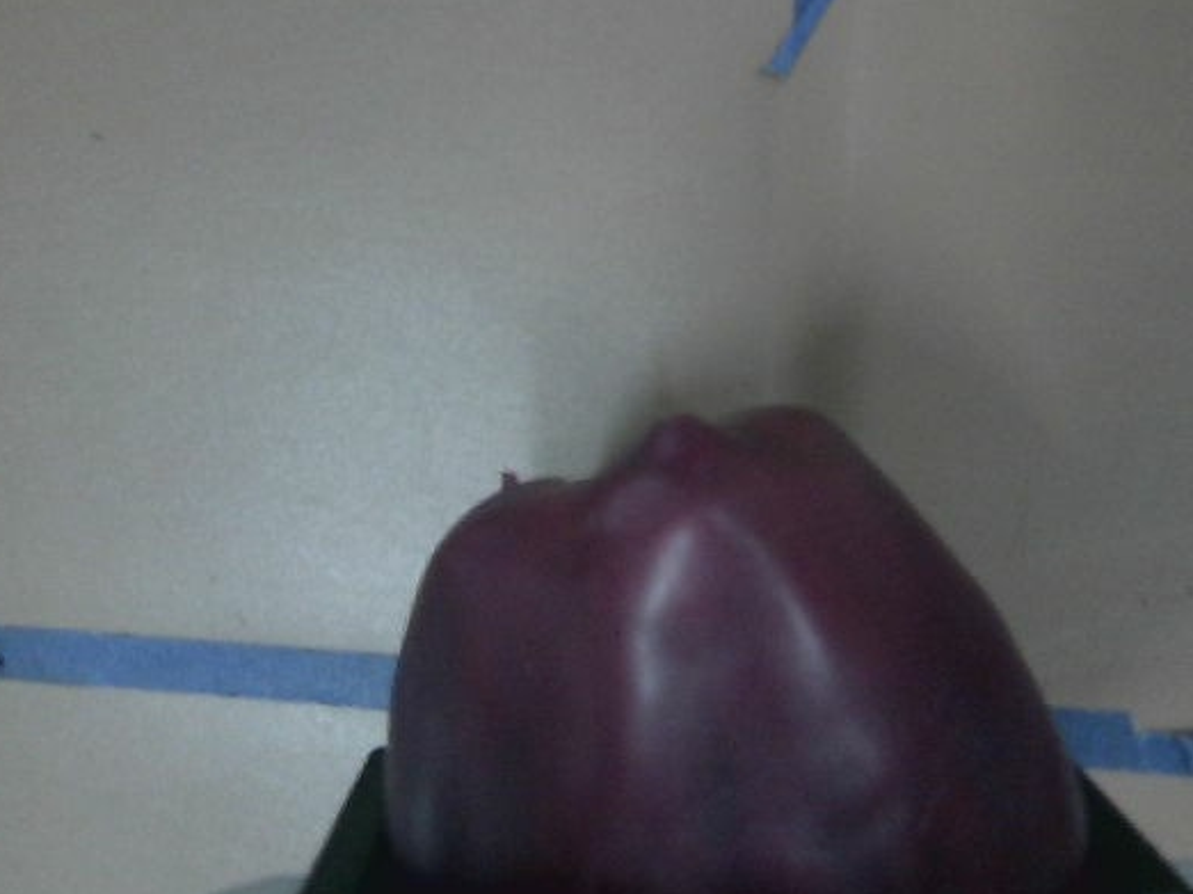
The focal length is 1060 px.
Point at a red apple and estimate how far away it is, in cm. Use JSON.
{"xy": [709, 691], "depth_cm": 13.3}
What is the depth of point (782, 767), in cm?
13.0
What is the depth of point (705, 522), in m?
0.138
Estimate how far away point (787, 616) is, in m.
0.133
